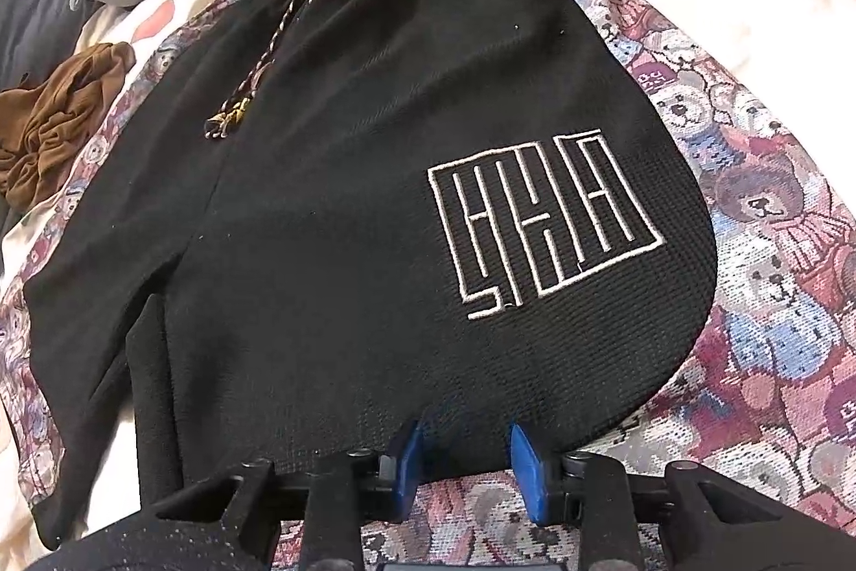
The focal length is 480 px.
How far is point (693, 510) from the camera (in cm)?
7.1
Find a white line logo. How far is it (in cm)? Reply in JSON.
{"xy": [538, 221], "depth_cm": 19.2}
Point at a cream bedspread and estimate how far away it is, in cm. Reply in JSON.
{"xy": [772, 9], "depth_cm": 21.8}
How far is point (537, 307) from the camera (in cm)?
17.8
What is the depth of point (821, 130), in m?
0.179
